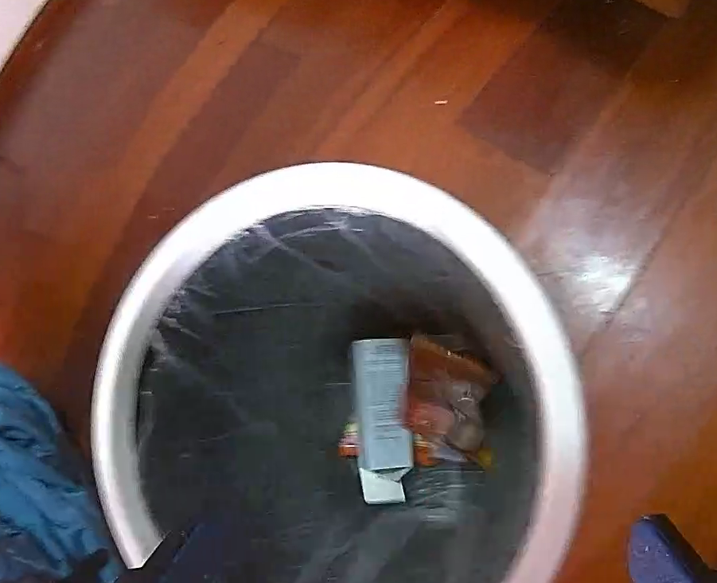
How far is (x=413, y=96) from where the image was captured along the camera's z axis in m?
0.523

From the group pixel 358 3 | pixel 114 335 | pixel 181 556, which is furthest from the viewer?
pixel 358 3

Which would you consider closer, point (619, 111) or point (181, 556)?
point (181, 556)

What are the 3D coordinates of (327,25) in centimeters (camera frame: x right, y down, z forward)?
(-5.3, -36.7, 60.3)

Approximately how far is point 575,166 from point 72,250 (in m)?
0.756

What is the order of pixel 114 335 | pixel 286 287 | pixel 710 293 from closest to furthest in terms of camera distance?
pixel 114 335 → pixel 286 287 → pixel 710 293

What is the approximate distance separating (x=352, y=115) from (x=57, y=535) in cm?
61.2

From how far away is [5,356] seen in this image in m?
0.797

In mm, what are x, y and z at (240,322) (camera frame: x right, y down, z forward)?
(-75, 18, 307)

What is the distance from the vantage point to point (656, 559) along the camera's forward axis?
0.253 feet

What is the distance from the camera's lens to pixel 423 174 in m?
0.497

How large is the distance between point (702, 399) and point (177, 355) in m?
0.418

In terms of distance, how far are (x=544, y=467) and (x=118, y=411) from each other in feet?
0.730

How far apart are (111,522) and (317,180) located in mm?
211

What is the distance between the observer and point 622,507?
35.6cm

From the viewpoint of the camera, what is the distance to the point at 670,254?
1.260 ft

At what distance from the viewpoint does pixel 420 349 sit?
1.229ft

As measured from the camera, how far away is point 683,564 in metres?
0.068

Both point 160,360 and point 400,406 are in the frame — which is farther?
point 400,406

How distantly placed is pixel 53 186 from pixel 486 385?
0.886m

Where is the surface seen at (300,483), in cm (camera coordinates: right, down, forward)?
(-4.7, 14.4, 35.3)

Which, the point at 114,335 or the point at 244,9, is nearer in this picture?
the point at 114,335

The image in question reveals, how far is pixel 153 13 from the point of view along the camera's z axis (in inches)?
32.10
